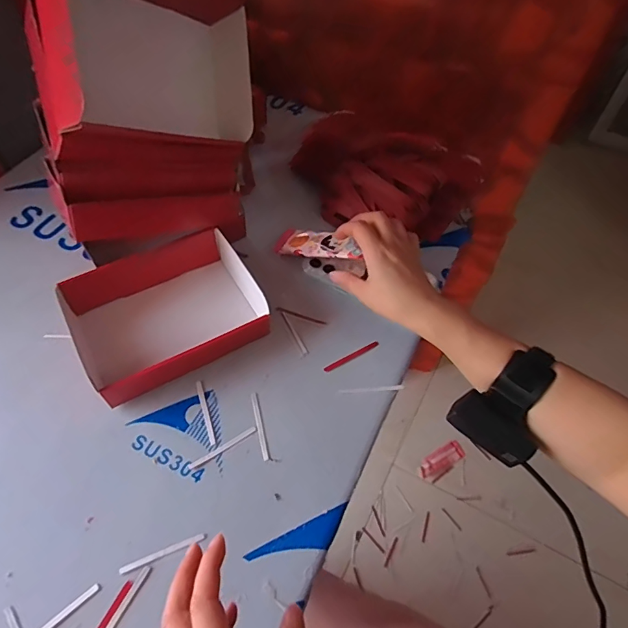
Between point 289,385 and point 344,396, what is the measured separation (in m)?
0.056

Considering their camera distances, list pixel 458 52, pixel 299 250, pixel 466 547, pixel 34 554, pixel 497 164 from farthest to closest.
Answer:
pixel 466 547 → pixel 497 164 → pixel 458 52 → pixel 299 250 → pixel 34 554

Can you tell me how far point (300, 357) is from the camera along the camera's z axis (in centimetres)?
47.1

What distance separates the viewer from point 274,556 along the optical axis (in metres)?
0.368

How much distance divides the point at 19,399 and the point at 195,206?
10.20 inches

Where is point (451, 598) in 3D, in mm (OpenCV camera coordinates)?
(282, 584, 928)

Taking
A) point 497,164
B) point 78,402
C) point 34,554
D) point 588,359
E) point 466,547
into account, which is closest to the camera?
point 34,554

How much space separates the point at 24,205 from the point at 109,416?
0.328 metres

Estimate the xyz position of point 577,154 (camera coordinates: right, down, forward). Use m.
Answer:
(0.849, -0.515, 1.456)

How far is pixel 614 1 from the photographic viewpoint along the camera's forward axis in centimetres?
52.7

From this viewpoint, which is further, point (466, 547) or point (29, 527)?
point (466, 547)

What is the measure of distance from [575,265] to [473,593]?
1.093 meters

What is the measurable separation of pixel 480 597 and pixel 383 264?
85.1 cm

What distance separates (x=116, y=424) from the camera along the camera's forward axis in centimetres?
42.5

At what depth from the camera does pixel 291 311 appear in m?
0.503

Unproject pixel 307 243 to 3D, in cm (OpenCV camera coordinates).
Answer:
(-0.7, -8.2, 52.8)

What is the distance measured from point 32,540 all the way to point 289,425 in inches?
8.97

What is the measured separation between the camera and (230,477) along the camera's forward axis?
0.402 m

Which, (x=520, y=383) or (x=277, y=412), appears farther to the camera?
(x=277, y=412)

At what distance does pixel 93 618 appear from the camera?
338 millimetres

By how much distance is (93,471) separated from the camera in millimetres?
400

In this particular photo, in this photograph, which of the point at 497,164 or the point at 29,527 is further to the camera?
the point at 497,164

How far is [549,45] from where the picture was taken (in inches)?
22.45
